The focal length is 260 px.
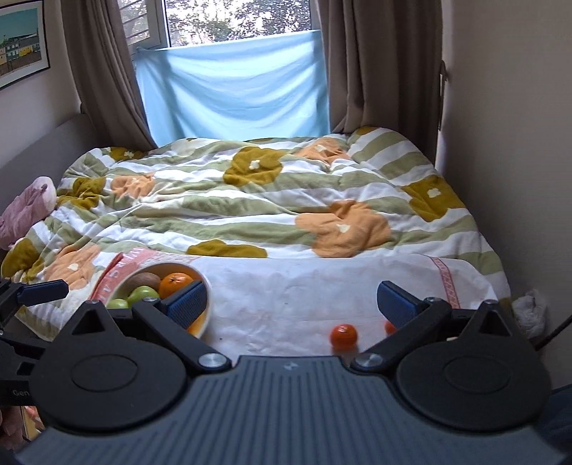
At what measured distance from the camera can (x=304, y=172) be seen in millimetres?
949

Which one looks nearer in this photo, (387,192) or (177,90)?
(387,192)

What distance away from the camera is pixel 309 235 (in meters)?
0.762

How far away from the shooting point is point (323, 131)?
1551mm

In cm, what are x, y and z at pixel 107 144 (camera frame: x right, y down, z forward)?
(-120.5, -49.9, 142.3)

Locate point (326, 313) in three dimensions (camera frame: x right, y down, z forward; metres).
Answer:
(0.055, 0.139, 0.375)

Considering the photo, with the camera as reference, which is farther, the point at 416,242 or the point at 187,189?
the point at 187,189

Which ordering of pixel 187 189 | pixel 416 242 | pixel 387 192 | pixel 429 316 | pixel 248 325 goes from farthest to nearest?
pixel 187 189 → pixel 387 192 → pixel 416 242 → pixel 248 325 → pixel 429 316

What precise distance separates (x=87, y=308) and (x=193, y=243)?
779mm

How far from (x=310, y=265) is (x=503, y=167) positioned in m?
0.873

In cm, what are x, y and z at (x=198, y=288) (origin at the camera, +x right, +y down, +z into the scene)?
(-4.3, 3.3, 12.0)

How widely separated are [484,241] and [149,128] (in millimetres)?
1849

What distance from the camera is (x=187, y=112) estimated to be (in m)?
1.506

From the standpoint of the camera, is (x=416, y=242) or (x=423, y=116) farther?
(x=423, y=116)

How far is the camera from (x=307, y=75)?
4.461ft

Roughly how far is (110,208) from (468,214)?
4.508 ft

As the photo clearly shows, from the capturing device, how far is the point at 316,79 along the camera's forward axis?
1369mm

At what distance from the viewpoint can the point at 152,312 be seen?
0.079 m

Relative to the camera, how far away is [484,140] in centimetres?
85.2

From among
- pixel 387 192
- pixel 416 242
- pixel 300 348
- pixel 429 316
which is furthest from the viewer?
pixel 387 192

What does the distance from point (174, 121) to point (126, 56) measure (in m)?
0.561

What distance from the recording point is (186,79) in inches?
54.19

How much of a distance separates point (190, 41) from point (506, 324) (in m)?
1.752
